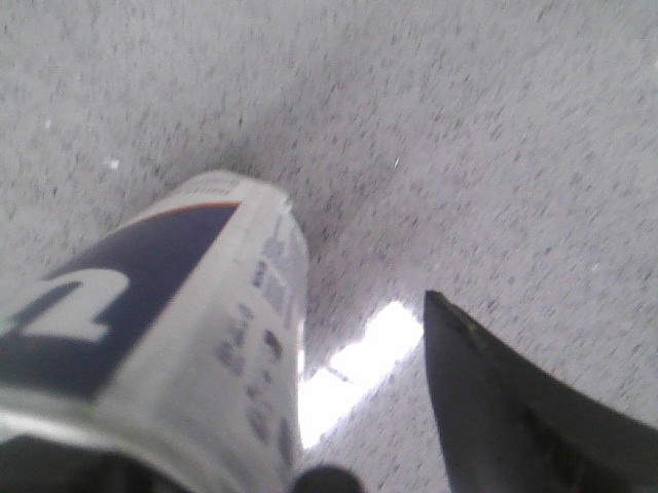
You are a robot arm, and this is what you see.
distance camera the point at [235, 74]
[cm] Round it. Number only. 29
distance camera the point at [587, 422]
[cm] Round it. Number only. 7
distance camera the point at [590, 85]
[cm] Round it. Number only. 30
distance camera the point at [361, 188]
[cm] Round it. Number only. 28
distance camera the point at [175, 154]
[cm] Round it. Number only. 28
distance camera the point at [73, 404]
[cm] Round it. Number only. 10
